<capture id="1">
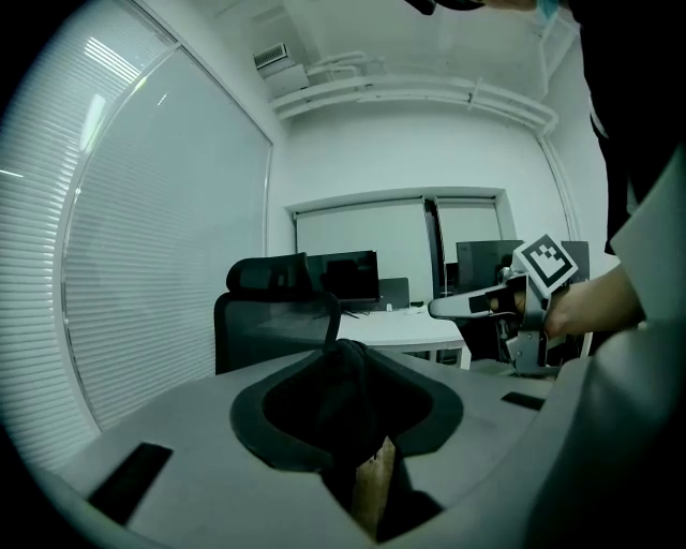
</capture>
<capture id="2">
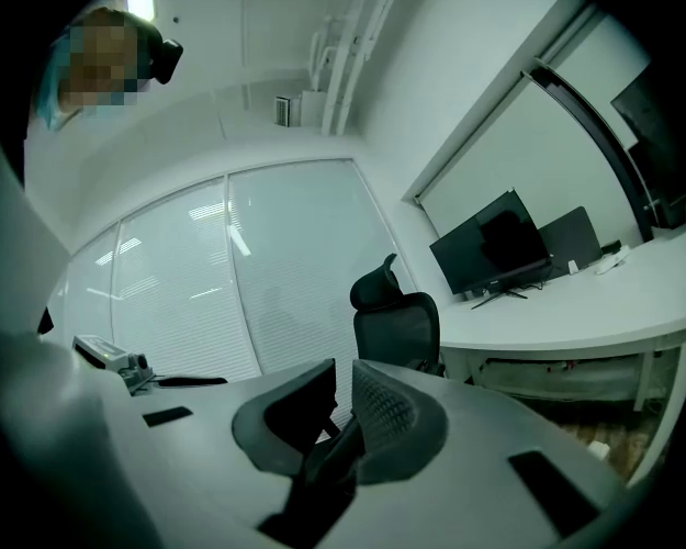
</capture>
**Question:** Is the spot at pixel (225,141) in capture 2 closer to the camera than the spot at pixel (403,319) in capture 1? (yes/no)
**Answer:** no

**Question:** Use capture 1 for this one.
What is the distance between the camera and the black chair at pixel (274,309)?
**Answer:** 57.2 cm

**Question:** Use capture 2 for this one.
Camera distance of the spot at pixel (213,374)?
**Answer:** 76.3 cm

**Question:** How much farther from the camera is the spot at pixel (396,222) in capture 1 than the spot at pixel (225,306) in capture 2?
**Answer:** 64.1 cm

